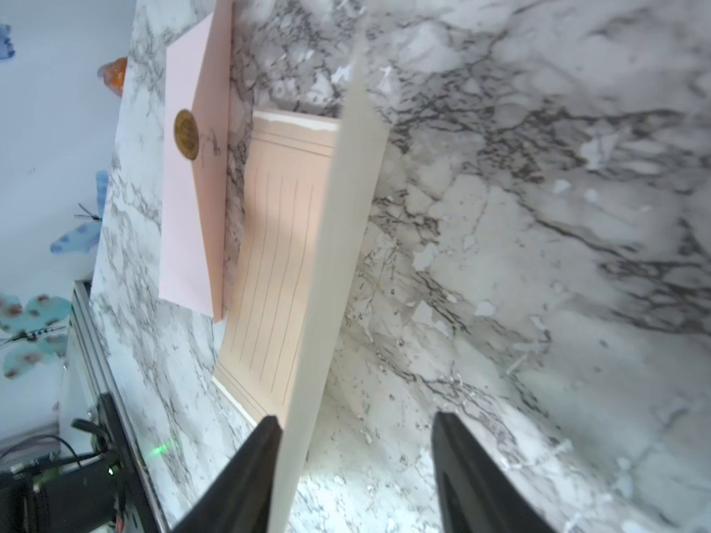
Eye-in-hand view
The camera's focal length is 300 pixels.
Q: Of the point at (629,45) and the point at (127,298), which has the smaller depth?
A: The point at (629,45)
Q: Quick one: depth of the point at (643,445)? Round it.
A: 0.09 m
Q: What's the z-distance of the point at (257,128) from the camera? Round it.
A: 0.20 m
